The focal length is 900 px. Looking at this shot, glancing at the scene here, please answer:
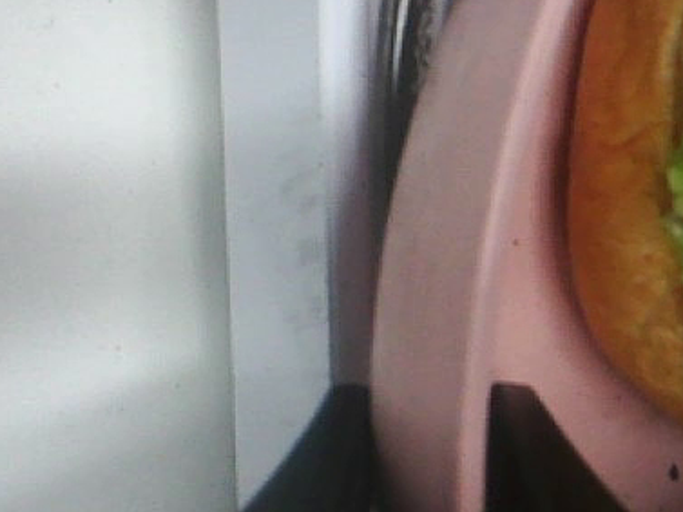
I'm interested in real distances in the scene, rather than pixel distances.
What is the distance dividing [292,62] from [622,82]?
0.046 meters

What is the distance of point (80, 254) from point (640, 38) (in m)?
0.094

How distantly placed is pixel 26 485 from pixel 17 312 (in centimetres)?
2.8

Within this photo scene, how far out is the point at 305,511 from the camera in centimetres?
8.9

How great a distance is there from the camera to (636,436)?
0.157 metres

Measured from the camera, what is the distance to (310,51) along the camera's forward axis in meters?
0.124

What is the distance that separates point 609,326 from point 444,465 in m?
0.053

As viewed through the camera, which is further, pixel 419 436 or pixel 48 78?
pixel 48 78

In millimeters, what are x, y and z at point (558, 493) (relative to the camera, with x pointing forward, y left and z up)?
(89, -21, -23)

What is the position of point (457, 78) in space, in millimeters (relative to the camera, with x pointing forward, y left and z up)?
(104, -14, 21)

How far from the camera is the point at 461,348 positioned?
0.303ft

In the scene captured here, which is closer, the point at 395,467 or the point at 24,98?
the point at 395,467

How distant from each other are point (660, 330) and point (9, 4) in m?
0.109

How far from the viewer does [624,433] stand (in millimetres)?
156

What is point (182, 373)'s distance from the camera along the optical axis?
167mm

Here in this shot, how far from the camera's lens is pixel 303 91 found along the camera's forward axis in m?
0.126

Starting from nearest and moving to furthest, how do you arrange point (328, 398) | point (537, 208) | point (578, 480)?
point (578, 480) → point (328, 398) → point (537, 208)

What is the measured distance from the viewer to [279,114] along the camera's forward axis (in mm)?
130

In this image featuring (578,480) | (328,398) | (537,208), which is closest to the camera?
(578,480)

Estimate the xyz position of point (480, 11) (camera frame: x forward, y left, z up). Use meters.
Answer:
(0.105, -0.016, 0.029)

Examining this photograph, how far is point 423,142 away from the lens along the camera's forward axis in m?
0.109

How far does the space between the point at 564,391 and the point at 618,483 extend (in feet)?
0.070
